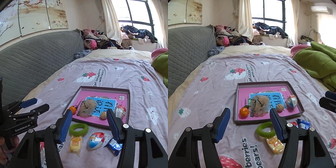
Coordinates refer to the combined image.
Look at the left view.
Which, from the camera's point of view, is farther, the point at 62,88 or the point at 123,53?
the point at 123,53

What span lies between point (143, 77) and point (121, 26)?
274.4 cm

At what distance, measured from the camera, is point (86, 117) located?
0.341 metres

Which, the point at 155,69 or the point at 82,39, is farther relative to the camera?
the point at 82,39

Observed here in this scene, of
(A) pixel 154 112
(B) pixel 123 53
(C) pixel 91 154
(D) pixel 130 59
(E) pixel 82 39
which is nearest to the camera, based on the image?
(C) pixel 91 154

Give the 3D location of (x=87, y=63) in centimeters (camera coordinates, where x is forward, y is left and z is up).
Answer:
(88.5, -4.0, 22.8)

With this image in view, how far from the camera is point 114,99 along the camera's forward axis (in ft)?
1.269

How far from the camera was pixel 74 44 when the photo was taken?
1.399 meters

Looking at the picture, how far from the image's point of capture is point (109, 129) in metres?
0.259

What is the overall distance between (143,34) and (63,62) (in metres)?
2.648

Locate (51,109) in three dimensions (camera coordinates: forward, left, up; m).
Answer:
(0.419, 0.194, -0.146)

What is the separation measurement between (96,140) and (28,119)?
0.199 metres

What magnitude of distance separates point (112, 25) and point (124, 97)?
239.7 centimetres

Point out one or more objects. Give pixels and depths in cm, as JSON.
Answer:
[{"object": "tray", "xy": [129, 103], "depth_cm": 32.6}, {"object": "walnut", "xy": [103, 114], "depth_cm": 30.2}, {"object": "wrapped snack", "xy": [120, 112], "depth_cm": 26.7}]

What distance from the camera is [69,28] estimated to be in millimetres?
1538

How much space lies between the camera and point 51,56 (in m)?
0.970

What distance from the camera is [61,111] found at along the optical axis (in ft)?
1.317

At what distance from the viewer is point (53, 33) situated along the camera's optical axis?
1.042 m
